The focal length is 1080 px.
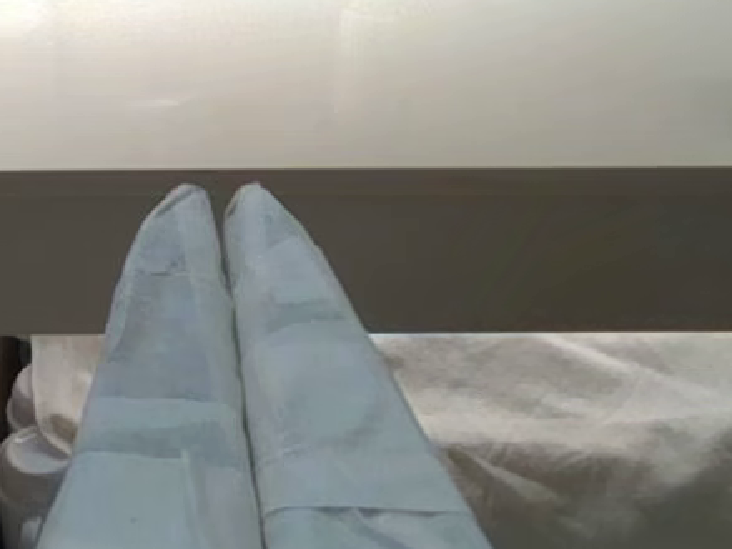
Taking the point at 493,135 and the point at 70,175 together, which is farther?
the point at 493,135

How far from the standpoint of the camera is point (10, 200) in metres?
0.486

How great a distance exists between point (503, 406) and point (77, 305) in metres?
0.412

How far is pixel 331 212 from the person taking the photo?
0.517 metres

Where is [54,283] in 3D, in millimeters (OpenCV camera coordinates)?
(-155, 4, 521)

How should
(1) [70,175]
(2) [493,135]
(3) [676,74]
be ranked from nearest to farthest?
(1) [70,175], (2) [493,135], (3) [676,74]

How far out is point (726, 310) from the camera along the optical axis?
0.595 meters

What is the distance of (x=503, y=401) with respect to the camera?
0.856 meters

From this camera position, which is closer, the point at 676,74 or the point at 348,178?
the point at 348,178

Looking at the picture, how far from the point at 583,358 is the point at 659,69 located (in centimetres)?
30.8

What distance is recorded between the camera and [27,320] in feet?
1.746

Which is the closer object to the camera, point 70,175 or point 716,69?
point 70,175

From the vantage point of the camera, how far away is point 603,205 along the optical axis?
0.540 m

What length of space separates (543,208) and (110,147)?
204mm

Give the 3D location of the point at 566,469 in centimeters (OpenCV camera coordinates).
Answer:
(13.7, 14.1, 83.2)

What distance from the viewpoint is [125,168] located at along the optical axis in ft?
1.596

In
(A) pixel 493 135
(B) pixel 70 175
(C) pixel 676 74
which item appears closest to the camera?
(B) pixel 70 175

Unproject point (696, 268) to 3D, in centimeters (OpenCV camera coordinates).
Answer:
(15.4, -0.3, 57.2)

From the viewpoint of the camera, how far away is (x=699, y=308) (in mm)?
589

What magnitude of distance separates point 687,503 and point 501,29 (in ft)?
1.278

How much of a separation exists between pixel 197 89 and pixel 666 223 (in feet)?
0.771

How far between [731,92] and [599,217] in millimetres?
114

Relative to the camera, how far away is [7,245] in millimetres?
502
